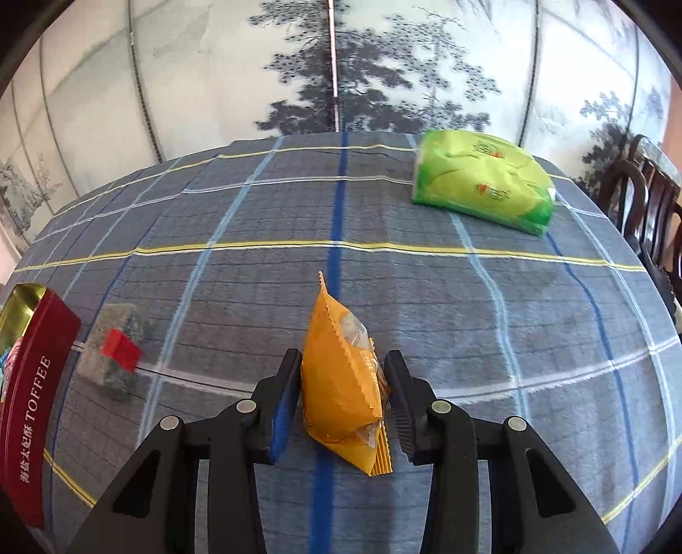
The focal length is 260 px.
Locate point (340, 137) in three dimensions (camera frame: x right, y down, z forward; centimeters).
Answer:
(-0.2, -23.8, 36.2)

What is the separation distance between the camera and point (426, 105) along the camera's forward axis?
0.45 meters

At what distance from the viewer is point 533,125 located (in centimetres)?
45.6

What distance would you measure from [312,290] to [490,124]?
64.1 centimetres

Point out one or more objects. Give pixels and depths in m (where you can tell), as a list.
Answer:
- orange packet (341, 384): 0.083 m
- toffee tin (36, 367)

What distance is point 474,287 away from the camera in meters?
0.16

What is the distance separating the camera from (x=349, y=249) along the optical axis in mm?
185

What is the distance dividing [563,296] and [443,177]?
0.452ft

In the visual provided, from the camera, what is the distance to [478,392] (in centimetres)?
11.5

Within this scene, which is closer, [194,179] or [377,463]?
[377,463]

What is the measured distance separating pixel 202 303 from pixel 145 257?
0.347 feet

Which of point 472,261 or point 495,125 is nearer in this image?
point 472,261

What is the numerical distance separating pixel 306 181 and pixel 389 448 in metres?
0.25

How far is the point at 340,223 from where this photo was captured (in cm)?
20.7

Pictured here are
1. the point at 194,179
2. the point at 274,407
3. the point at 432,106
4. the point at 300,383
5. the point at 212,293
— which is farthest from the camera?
the point at 432,106

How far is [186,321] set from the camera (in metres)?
0.15

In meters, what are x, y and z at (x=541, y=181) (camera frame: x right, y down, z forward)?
(0.181, -0.098, 0.172)

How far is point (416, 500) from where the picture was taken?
0.08m
